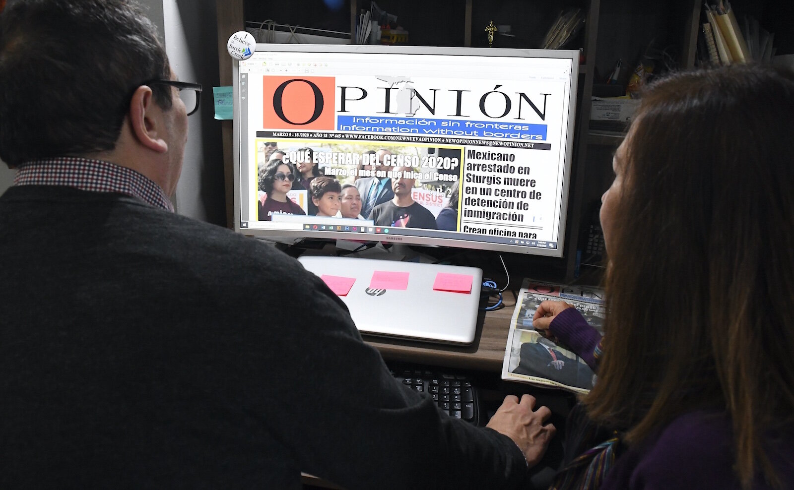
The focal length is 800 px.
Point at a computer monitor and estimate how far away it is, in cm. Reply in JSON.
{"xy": [405, 144], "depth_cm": 126.6}
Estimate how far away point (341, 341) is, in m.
0.82
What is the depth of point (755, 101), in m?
0.77
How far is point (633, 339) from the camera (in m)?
0.85
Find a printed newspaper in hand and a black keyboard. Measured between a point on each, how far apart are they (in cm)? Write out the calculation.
Printed newspaper in hand: pixel (543, 350), depth ≈ 112.7 cm
Black keyboard: pixel (443, 390), depth ≈ 111.2 cm
Difference across the image ≈ 15.1 cm
Depth difference = 112.7 - 111.2 = 1.5 cm
Distance = √(difference across the image² + depth difference²) = √(15.1² + 1.5²) = 15.2 cm
